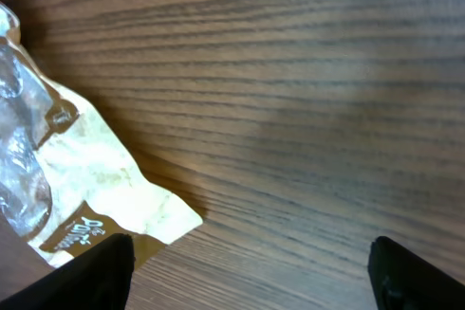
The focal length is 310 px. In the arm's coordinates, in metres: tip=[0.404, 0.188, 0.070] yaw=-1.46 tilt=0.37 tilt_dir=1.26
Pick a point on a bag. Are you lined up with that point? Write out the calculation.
Bag: pixel (47, 173)
Spot straight below the gripper: (301, 166)
Gap right in the picture: about -0.163 m
Gap up in the picture: about -0.020 m
Picture right, in the arm's axes = (cos(yaw), sin(yaw)) = (cos(-1.46), sin(-1.46)) = (0.111, -0.994)
Picture up, in the arm's axes = (-sin(yaw), cos(yaw)) = (0.994, 0.111)
Move = gap right * picture right + gap up * picture up = -0.163 * (0.111, -0.994) + (-0.020) * (0.994, 0.111) = (-0.038, 0.160) m
New position = tip + move = (0.404, 0.188) + (-0.038, 0.160) = (0.366, 0.348) m
Length of the move = sqrt((-0.038)^2 + 0.160^2) = 0.164 m
Lined up (within 0.02 m)? 0.164 >= 0.02, so no
